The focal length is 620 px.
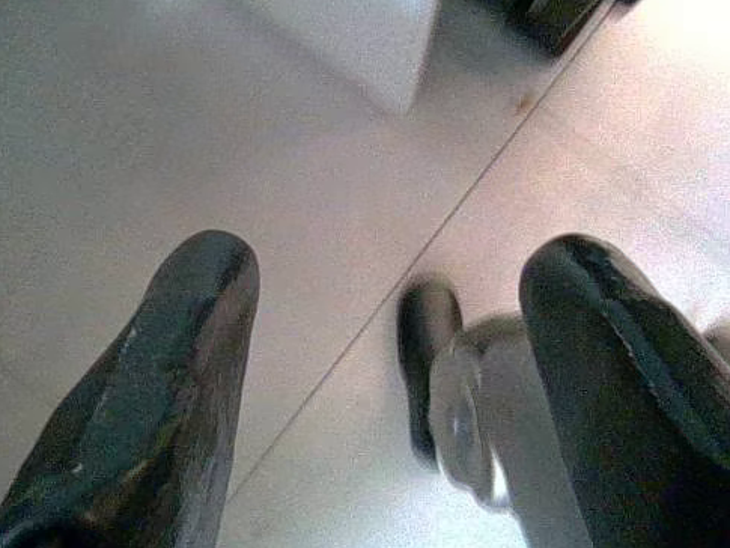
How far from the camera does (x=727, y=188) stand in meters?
0.655

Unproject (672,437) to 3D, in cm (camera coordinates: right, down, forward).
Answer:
(3.1, 1.7, 6.4)

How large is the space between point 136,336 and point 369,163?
23.33 inches

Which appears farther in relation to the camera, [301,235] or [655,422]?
[301,235]

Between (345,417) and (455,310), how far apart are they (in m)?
0.165

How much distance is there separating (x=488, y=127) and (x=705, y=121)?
235 millimetres

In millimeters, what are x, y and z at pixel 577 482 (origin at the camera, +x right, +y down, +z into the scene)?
(30, 30, 90)

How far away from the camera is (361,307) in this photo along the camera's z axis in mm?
658

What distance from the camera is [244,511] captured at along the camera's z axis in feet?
2.212

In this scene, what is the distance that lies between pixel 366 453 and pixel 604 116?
44.0 cm

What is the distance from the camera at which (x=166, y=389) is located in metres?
0.062

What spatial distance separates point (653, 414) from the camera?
6.7 cm

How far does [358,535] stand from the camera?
0.671m

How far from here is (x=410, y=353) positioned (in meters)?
0.616

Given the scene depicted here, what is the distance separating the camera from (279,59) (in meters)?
0.643

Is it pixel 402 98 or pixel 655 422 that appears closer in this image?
pixel 655 422

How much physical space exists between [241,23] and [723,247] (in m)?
0.567

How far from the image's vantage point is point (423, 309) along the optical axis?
623 millimetres

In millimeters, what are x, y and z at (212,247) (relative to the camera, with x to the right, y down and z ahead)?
(-23, -4, 94)

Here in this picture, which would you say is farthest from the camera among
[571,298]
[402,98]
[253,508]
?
[253,508]

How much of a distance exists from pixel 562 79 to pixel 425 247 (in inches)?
9.14

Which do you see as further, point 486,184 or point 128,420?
point 486,184

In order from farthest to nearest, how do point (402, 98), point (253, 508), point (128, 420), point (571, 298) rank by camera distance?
point (253, 508), point (402, 98), point (571, 298), point (128, 420)
